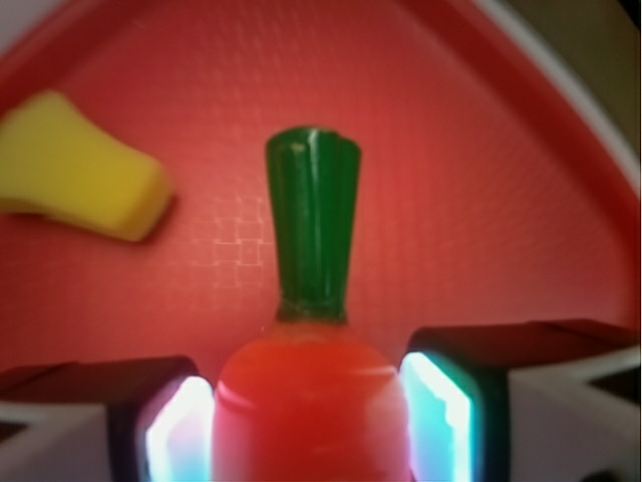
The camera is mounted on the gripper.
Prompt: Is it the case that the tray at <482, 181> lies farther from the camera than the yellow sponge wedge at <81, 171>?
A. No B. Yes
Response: B

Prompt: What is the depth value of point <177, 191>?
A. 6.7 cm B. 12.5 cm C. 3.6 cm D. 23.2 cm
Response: B

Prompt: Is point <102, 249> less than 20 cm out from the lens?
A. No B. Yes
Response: B

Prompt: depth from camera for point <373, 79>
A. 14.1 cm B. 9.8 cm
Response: A

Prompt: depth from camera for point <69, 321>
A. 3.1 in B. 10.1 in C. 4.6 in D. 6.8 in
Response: C

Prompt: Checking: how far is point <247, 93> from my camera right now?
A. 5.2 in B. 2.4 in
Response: A

